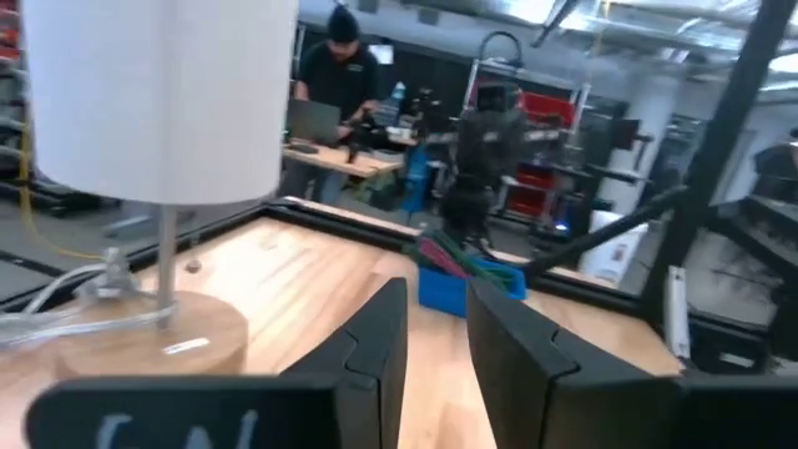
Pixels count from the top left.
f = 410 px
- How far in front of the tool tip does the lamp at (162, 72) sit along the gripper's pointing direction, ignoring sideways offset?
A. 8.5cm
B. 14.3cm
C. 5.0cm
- B
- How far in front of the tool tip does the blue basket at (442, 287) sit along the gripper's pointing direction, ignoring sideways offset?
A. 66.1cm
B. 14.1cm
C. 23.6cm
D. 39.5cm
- D
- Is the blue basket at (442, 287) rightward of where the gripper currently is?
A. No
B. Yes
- B
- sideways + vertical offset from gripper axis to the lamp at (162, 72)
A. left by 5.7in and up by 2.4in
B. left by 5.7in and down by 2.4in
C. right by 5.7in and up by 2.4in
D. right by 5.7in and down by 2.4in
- A
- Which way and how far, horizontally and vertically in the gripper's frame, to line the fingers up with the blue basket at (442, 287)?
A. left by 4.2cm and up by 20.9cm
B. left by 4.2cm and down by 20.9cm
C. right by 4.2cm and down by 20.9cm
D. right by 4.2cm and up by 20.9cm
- C
